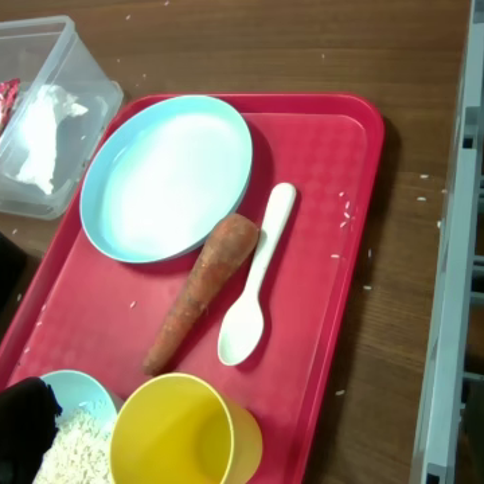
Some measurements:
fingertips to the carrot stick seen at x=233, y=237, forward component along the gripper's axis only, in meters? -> around 0.239 meters
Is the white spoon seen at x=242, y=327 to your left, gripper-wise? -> yes
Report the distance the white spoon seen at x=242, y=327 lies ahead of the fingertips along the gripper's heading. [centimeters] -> around 20.2 centimeters
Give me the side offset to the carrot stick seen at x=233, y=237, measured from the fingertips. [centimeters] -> 2.1 centimeters to the left
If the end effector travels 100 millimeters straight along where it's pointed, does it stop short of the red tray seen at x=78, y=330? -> yes
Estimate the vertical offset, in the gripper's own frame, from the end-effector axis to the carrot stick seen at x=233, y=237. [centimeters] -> 6.8 centimeters down
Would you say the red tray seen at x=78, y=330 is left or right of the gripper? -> left
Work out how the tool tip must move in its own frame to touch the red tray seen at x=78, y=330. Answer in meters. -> 0.164 meters to the left, 0.166 meters down and 0.252 meters forward
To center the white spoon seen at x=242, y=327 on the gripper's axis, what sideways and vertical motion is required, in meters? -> 0.013 meters to the left and 0.126 meters down
